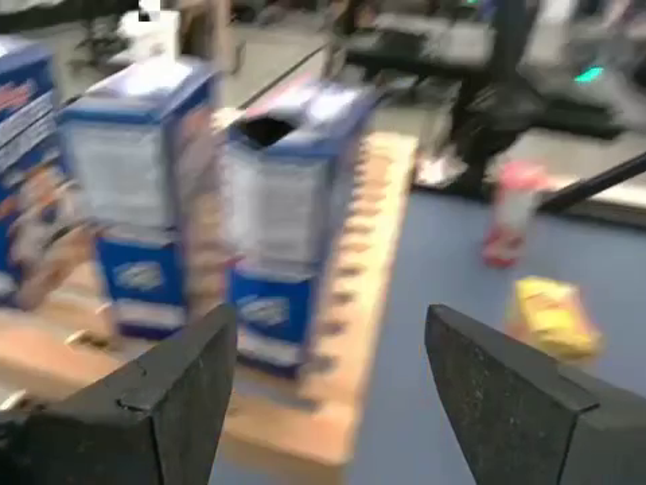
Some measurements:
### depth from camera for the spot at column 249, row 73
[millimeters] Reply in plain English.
The spot at column 249, row 73 lies at roughly 4392 mm from the camera.

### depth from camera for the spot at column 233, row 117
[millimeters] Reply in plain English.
The spot at column 233, row 117 lies at roughly 517 mm from the camera.

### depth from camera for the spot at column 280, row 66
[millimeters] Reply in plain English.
The spot at column 280, row 66 lies at roughly 4676 mm from the camera.

